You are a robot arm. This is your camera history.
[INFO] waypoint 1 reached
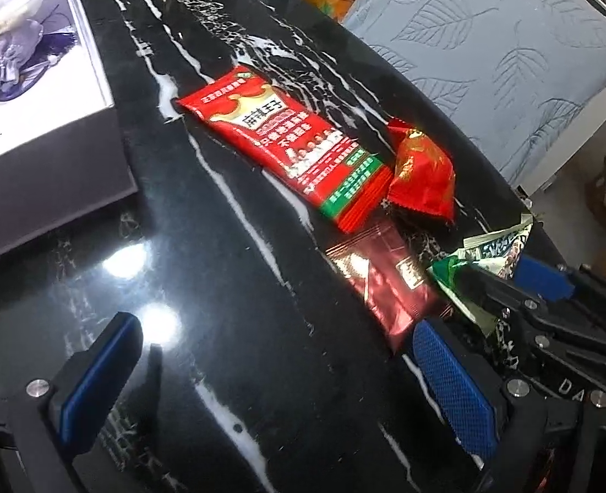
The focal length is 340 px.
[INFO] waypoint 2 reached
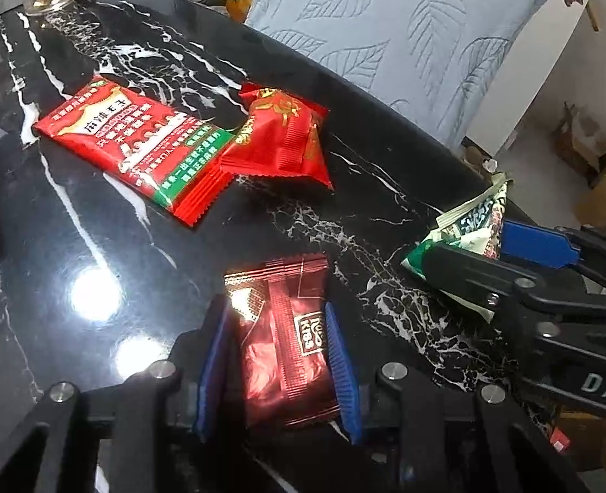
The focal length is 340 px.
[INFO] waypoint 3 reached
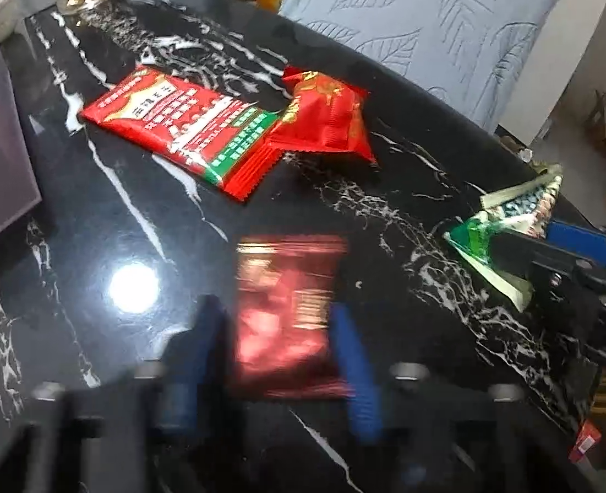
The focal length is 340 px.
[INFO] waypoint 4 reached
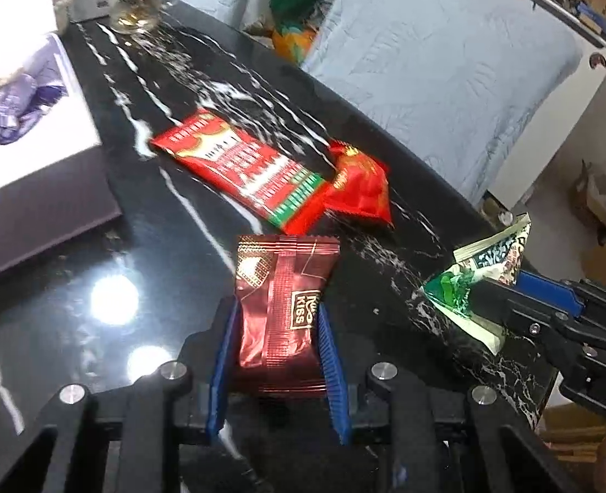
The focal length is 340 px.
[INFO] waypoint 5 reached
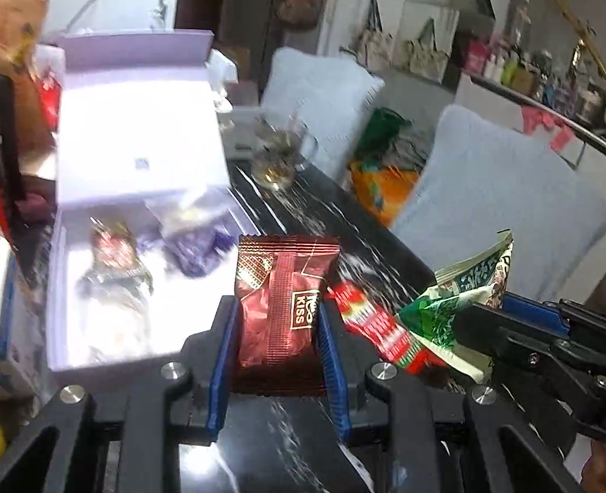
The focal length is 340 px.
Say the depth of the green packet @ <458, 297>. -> 13.6 cm.
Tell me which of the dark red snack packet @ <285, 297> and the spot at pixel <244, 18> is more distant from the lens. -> The spot at pixel <244, 18>.
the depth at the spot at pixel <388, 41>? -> 199.8 cm.
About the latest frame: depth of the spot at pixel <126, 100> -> 38.0 cm.
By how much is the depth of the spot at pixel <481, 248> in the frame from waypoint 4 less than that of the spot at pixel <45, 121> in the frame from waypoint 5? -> 16.9 cm.
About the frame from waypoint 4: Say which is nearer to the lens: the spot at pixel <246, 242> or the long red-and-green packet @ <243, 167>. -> The spot at pixel <246, 242>.
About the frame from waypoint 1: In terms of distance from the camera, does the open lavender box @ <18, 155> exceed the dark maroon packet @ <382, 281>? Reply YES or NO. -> NO.
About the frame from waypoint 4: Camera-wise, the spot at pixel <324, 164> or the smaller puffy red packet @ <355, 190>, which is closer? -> The smaller puffy red packet @ <355, 190>.
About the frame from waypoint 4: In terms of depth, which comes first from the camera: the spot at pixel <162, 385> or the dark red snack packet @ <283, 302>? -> The spot at pixel <162, 385>.
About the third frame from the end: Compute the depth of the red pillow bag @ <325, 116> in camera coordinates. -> 15.1 cm.
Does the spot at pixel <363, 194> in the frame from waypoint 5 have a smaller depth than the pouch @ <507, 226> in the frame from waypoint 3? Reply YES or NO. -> NO.
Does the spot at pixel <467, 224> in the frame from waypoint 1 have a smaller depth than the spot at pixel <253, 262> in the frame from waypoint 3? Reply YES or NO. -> NO.
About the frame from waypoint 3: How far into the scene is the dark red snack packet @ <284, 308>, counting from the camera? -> 12.0 cm.
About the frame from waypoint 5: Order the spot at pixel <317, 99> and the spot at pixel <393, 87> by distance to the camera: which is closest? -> The spot at pixel <317, 99>.
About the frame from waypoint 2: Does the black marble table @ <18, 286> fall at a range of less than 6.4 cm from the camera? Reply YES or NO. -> NO.
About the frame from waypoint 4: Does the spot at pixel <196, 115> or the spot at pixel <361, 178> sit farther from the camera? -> The spot at pixel <196, 115>.
